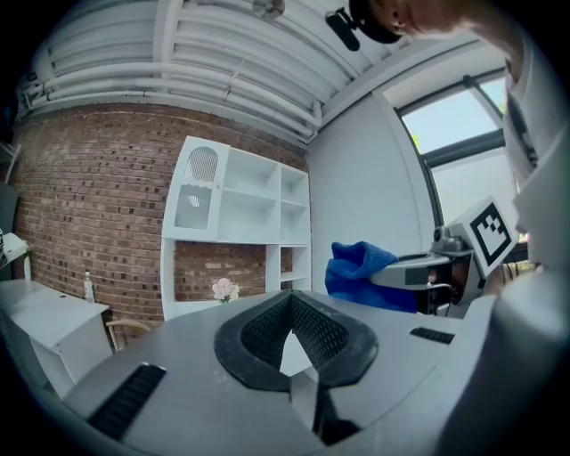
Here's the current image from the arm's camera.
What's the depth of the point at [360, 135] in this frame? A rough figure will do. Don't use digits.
One hundred eight centimetres
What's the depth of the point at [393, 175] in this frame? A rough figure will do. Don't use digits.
Eighty-five centimetres
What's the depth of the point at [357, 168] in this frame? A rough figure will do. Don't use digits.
One hundred eleven centimetres
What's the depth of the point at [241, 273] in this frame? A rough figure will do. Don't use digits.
One hundred three centimetres
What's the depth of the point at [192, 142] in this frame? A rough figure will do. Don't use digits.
Sixty-six centimetres
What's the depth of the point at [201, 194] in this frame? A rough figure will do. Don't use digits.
Sixty-seven centimetres
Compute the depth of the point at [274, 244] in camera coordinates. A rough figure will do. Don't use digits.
Ninety-two centimetres
